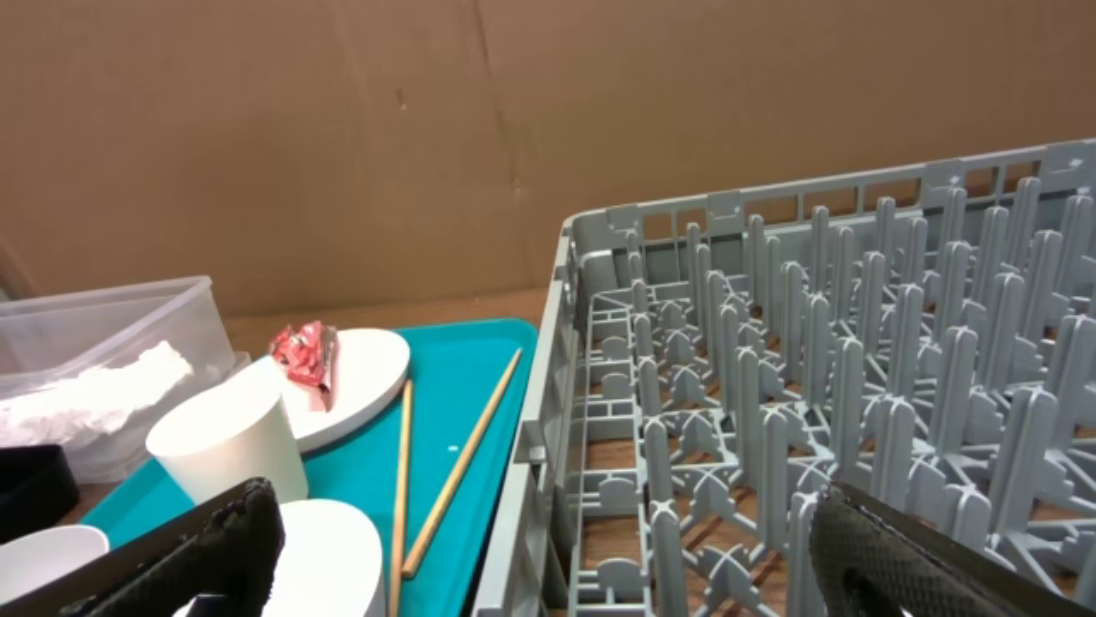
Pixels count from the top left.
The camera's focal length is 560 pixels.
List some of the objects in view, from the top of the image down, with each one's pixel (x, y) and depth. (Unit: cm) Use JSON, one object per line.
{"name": "gray plastic dish rack", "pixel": [922, 338], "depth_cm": 38.3}
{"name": "clear plastic container", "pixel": [43, 341], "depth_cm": 62.2}
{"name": "crumpled red wrapper", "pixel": [307, 355], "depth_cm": 49.8}
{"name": "white oval plate", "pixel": [370, 365], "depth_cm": 51.4}
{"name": "teal tray", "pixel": [454, 369], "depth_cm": 50.7}
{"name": "crumpled white tissue", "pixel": [98, 401], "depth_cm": 43.9}
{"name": "white cup", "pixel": [232, 432], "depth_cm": 31.4}
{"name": "wooden chopstick", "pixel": [442, 503], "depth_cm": 34.9}
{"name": "white oval plate", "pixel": [331, 561], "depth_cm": 28.6}

